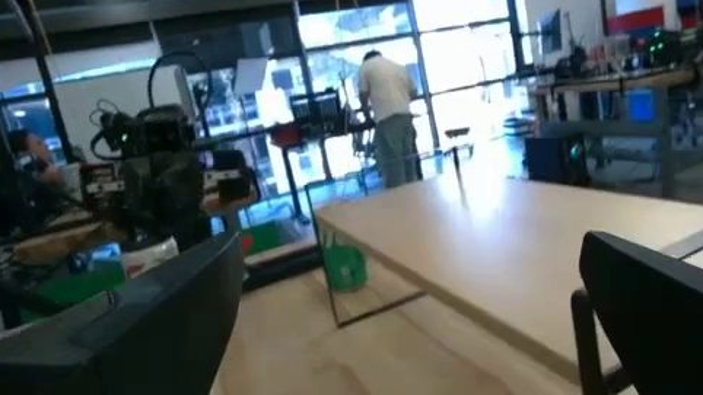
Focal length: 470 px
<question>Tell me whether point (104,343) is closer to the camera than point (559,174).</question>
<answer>Yes.</answer>
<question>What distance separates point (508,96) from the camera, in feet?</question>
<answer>Around 14.9 feet.</answer>
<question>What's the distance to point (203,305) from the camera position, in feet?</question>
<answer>Around 0.3 feet.</answer>
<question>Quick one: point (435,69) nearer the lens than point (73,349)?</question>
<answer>No.</answer>
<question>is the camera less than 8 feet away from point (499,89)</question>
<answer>No.</answer>
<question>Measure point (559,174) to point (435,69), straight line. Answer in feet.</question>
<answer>Around 5.3 feet.</answer>
